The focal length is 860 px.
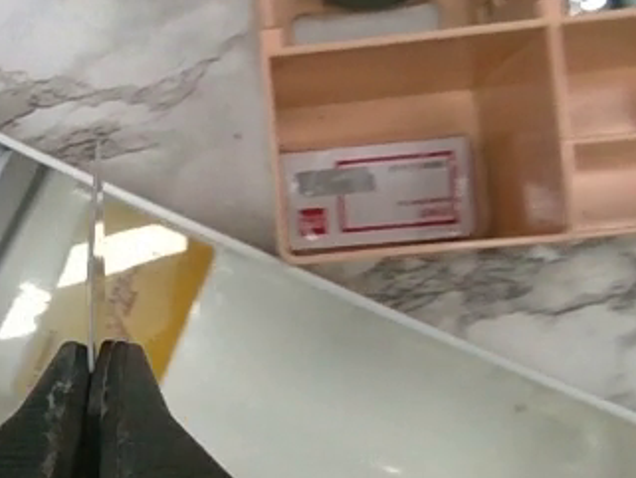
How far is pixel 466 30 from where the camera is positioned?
0.848 feet

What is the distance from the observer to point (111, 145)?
0.34m

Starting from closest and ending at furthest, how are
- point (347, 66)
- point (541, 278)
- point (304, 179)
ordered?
1. point (347, 66)
2. point (304, 179)
3. point (541, 278)

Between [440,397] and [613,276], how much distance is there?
78 mm

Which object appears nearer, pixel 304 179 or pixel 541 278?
pixel 304 179

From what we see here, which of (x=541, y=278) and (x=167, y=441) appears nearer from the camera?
(x=167, y=441)

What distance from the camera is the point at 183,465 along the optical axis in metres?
0.09

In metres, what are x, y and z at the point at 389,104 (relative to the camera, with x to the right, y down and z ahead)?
(0.025, -0.051, 0.336)

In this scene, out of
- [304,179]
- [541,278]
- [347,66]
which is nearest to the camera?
[347,66]

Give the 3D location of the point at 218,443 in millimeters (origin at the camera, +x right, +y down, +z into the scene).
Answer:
(-39, 80, 334)

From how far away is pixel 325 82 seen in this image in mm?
297

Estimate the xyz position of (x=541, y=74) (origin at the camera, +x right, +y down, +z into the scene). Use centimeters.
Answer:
(6.3, -4.8, 26.8)

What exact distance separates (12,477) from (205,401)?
0.26 meters

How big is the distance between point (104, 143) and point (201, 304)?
7.6cm

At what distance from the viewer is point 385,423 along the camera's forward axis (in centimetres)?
34.2

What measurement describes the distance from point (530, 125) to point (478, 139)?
2.04 inches

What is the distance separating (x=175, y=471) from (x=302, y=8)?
0.28 m

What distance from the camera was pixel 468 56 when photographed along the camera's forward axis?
0.940 feet

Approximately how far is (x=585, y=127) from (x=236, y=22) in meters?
0.14

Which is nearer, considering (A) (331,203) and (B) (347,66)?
(B) (347,66)

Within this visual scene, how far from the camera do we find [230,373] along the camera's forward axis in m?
0.34

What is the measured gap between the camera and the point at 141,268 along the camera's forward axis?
0.33 meters

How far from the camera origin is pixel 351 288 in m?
0.34
